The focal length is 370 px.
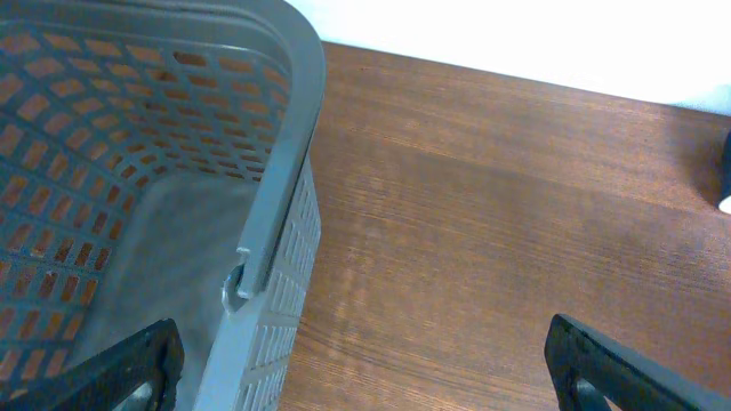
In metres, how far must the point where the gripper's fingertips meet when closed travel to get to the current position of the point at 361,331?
0.344

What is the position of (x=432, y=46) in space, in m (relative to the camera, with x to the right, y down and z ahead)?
(0.092, -0.229, 0.528)

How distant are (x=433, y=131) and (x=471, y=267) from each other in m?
0.189

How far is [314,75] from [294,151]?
4.4 cm

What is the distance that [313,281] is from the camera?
0.445m

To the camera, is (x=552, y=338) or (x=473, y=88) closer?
(x=552, y=338)

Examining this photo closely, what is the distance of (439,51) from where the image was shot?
0.533m

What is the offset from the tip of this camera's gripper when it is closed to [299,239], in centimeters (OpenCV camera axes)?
(-5.4, -0.7, 20.4)

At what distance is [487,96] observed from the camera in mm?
518

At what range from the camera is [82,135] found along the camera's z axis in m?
0.363

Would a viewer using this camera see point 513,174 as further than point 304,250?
Yes

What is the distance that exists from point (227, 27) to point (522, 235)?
37.9 centimetres

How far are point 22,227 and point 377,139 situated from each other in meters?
0.381

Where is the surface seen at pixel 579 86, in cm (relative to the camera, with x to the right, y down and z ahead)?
(29.5, -16.8, 51.2)

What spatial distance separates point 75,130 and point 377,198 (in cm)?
32.4

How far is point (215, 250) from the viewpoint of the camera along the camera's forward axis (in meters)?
0.443

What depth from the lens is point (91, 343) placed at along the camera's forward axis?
0.408 meters

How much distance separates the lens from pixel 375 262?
1.472ft

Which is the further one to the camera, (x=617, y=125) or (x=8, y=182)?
(x=617, y=125)

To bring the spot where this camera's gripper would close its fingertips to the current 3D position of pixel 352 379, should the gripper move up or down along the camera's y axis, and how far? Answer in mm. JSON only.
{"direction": "down", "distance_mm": 156}

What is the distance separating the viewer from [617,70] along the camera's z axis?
471 millimetres

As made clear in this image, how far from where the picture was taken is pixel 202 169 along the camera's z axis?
1.513 ft

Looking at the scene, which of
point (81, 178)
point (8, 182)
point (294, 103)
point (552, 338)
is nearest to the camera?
point (552, 338)

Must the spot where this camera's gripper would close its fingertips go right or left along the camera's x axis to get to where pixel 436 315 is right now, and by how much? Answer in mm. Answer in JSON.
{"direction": "right", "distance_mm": 80}

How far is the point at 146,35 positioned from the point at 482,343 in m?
0.417

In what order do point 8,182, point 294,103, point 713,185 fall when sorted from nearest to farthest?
point 294,103, point 8,182, point 713,185

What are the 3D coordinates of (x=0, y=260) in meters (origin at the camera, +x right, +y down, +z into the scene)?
(-0.303, 0.045, 0.304)
